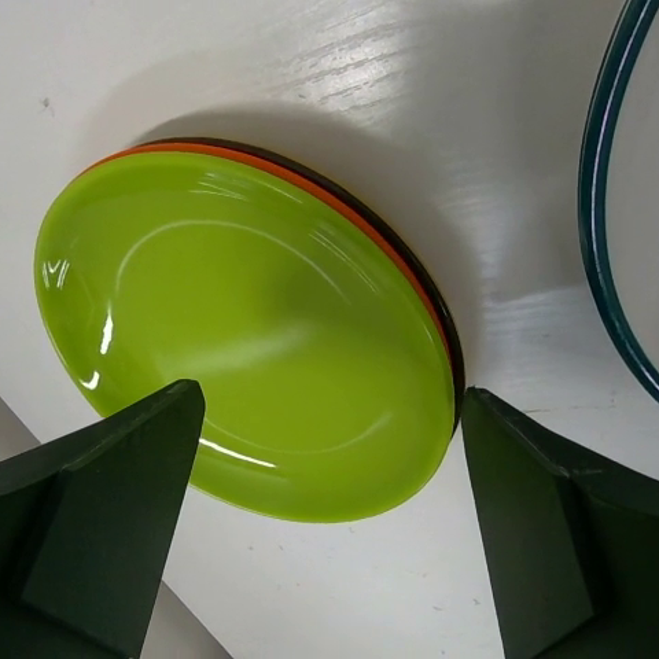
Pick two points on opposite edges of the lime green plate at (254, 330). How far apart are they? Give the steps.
Physical span ~ 14.6 cm
Edges: (69, 184), (438, 467)
Span in pixels = sqrt((438 - 69)**2 + (467 - 184)**2) = 465 px
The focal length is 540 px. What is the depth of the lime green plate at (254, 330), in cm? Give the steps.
Depth = focal length * physical span / span in pixels = 540 * 14.6 / 465 = 17.0 cm
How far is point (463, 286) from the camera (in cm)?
16.5
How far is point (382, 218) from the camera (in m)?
0.161
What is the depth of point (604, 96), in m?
0.104
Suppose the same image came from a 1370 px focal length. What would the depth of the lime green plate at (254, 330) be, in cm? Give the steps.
Depth = focal length * physical span / span in pixels = 1370 * 14.6 / 465 = 43.0 cm
